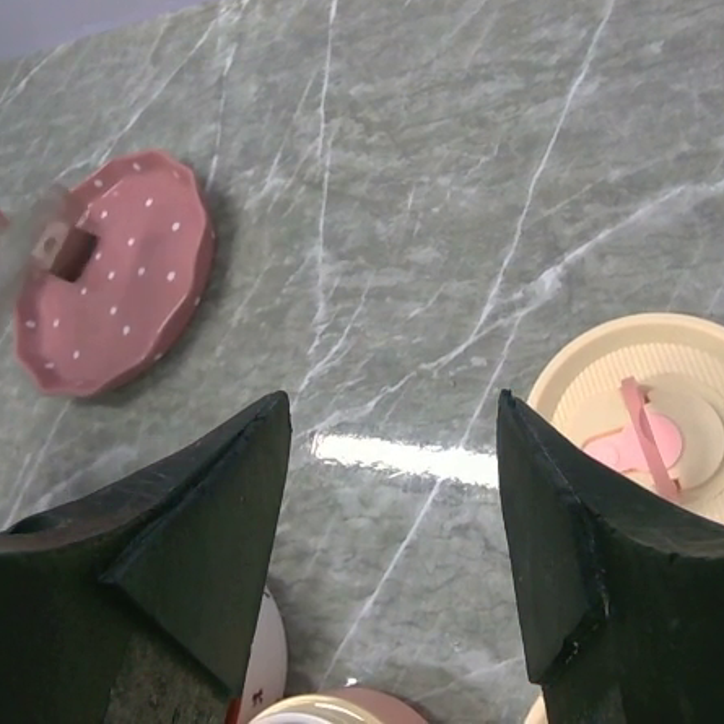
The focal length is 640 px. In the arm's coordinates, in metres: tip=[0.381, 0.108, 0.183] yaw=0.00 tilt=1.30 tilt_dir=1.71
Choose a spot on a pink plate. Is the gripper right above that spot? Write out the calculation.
Pink plate: pixel (95, 326)
Going straight down, the gripper lands at: (576, 500)
Offset right in the image ≈ -0.339 m
Offset up in the image ≈ 0.141 m
Image right, in the arm's axes = (cos(yaw), sin(yaw)) = (cos(0.00), sin(0.00)) = (1.000, 0.000)
Image up, in the arm's axes = (-sin(yaw), cos(yaw)) = (0.000, 1.000)
Move = offset right · image right + offset up · image up = -0.339 · (1.000, 0.000) + 0.141 · (0.000, 1.000) = (-0.339, 0.141) m
Goal = tip + move = (0.381, 0.108) + (-0.339, 0.141) = (0.042, 0.249) m
Distance to move = √((-0.339)² + 0.141²) = 0.367 m
Lined up (within 0.02 m)? 0.367 ≥ 0.02, so no
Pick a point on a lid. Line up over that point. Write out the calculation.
Lid: pixel (723, 423)
Going straight down, the gripper lands at: (576, 500)
Offset right in the image ≈ 0.066 m
Offset up in the image ≈ 0.024 m
Image right, in the arm's axes = (cos(yaw), sin(yaw)) = (cos(0.00), sin(0.00)) = (1.000, 0.000)
Image up, in the arm's axes = (-sin(yaw), cos(yaw)) = (0.000, 1.000)
Move = offset right · image right + offset up · image up = 0.066 · (1.000, 0.000) + 0.024 · (0.000, 1.000) = (0.066, 0.024) m
Goal = tip + move = (0.381, 0.108) + (0.066, 0.024) = (0.447, 0.132) m
Distance to move = √(0.066² + 0.024²) = 0.070 m
Lined up before moving (within 0.02 m)? 0.070 ≥ 0.02, so no
